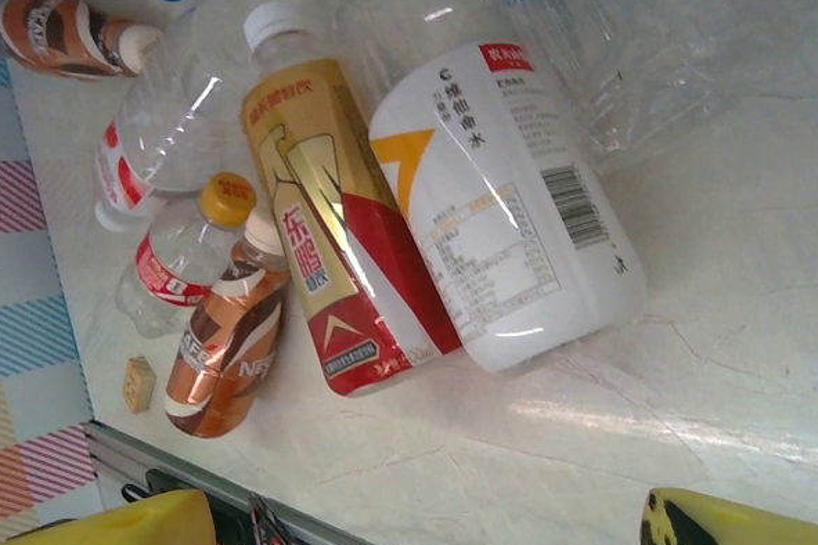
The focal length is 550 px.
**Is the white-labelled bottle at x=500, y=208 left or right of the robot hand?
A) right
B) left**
A

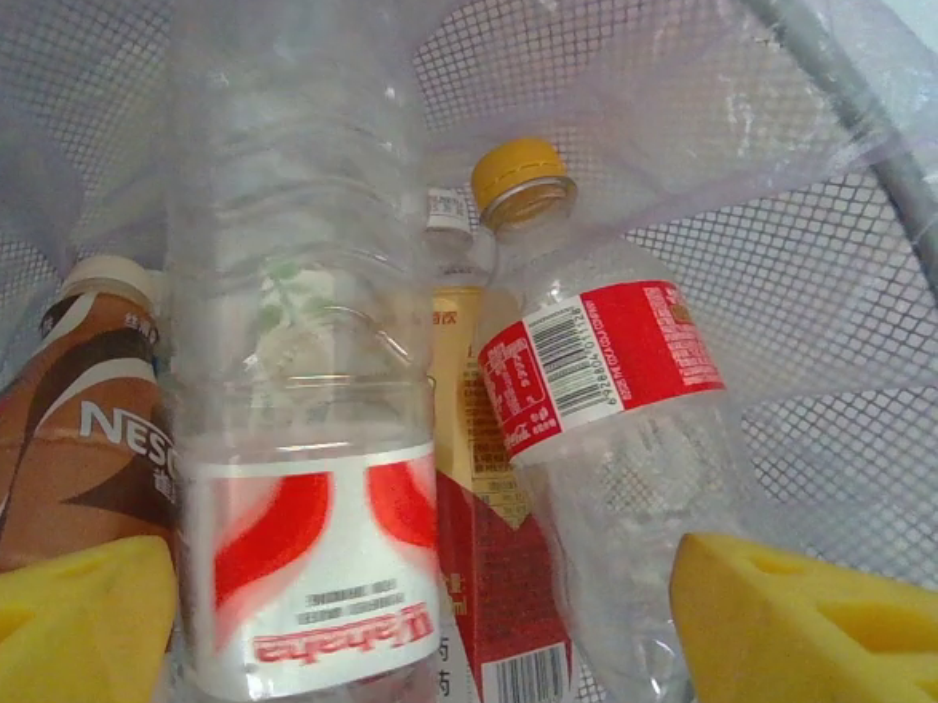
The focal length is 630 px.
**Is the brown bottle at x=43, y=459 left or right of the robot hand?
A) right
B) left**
B

